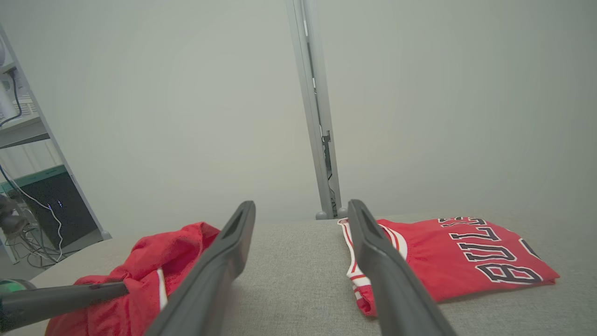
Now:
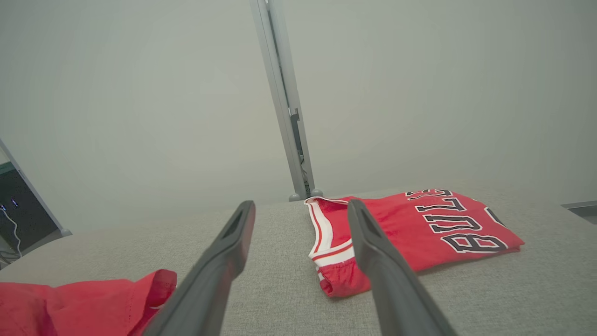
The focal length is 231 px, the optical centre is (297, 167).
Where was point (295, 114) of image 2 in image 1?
[327, 135]
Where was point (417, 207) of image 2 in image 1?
[451, 234]
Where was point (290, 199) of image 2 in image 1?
[317, 216]
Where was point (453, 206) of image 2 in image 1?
[487, 235]
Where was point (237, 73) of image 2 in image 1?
[273, 96]
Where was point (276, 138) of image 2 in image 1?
[307, 157]
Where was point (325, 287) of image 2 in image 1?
[362, 306]
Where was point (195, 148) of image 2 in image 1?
[230, 163]
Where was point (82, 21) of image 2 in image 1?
[139, 46]
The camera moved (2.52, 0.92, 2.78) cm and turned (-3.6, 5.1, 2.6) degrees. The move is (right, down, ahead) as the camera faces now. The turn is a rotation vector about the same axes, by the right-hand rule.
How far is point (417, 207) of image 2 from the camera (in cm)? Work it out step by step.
In image 1: (451, 234)
Lens distortion: small
With the camera's turn undone = (451, 234) rotated by (3.6, -5.1, -2.6) degrees = (423, 209)
Parallax in x = 423 − 417 = 6 px, too small to triangulate
Estimated depth ≈ 30.4 cm
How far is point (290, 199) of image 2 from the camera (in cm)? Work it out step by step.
In image 1: (317, 216)
Lens distortion: small
With the camera's turn undone = (317, 216) rotated by (3.6, -5.1, -2.6) degrees = (298, 200)
Parallax in x = 298 − 290 = 8 px, too small to triangulate
Estimated depth ≈ 77.9 cm
